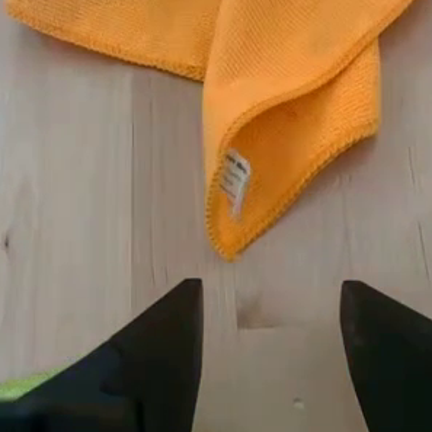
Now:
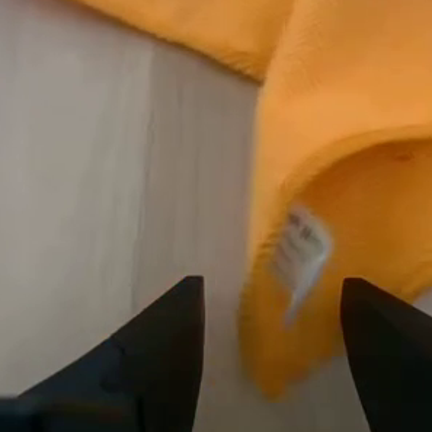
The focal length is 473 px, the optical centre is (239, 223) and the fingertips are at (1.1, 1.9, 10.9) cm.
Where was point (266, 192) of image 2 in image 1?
[213, 146]
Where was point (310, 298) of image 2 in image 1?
[244, 200]
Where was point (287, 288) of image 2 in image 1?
[231, 198]
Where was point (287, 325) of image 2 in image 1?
[234, 219]
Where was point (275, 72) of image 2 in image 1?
[210, 70]
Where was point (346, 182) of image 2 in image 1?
[257, 132]
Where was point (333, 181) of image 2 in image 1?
[250, 132]
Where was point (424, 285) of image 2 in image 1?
[302, 185]
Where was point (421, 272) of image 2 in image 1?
[300, 178]
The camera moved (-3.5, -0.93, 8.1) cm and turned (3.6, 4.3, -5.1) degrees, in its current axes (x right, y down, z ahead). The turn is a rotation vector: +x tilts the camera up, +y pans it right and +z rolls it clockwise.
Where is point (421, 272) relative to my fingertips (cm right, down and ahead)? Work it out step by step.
In image 1: (300, 178)
Lens distortion: small
Corrected for the turn = (300, 178) rotated by (-3.6, -4.3, 5.1) degrees = (266, 212)
Parallax in x = 266 - 421 = -155 px
Pixels from centre = 266 - 239 = 27 px
Depth = (focal length · move right - pixels from centre · move ahead) / parallax = (473 · (-3.5) - 27 · 8.1) / (-155) = (-1655.5 - 218.7) / (-155) = -1874.2 / (-155) = 12.1 cm
Right of the camera = (x - centre x) · depth / focal length = (421 - 239) · 12.1 / 473 = 4.7 cm
Down from the camera = (y - centre y) · depth / focal length = (272 - 223) · 12.1 / 473 = 1.3 cm
From the fingertips = (right, down, depth) - fingertips = (4.7, 1.3, 12.1) - (1.1, 1.9, 10.9) = (3.6, -0.6, 1.2) cm
Between the fingers? maybe
